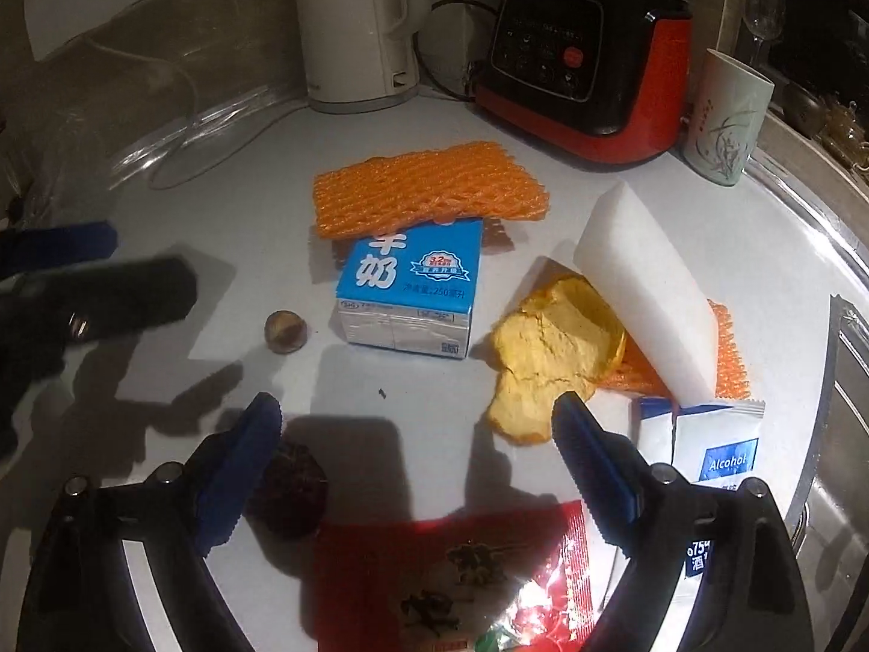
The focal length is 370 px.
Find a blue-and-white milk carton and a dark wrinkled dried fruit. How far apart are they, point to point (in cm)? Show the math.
Blue-and-white milk carton: pixel (411, 286), depth: about 16.8 cm
Dark wrinkled dried fruit: pixel (295, 497), depth: about 13.4 cm
Gap across the image: about 10.1 cm
Depth gap = 16.8 - 13.4 = 3.4 cm
Total distance = sqrt(gap across the image^2 + depth gap^2) = sqrt(10.1^2 + 3.4^2) = 10.7 cm
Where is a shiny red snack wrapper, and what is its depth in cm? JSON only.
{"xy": [453, 581], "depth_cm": 11.9}
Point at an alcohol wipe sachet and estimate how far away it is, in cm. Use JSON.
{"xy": [718, 449], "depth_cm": 12.4}
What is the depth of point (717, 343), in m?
0.15
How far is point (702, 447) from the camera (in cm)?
12.9
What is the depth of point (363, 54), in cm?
34.8
